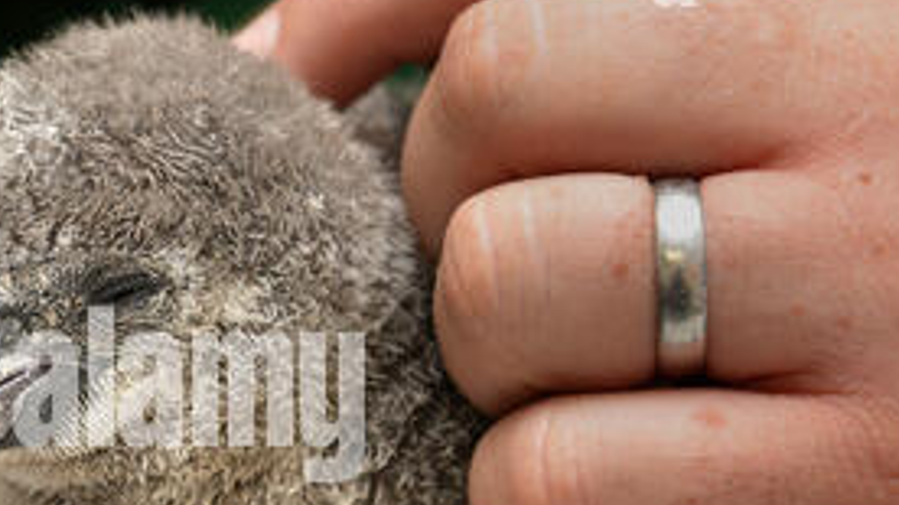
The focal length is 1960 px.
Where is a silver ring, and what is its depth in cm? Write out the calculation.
Pixel: (679, 278)
Endpoints: (679, 180), (682, 376)
Span in the image = sqrt((682 - 679)^2 + (376 - 180)^2) = 196 px
Actual span ≈ 2.0 cm
Distance = focal length * actual span / span in the image = 1960 * 2.0 / 196 = 20.0 cm
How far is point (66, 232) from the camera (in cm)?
21.9
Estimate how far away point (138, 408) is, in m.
0.224
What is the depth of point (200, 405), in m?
0.225
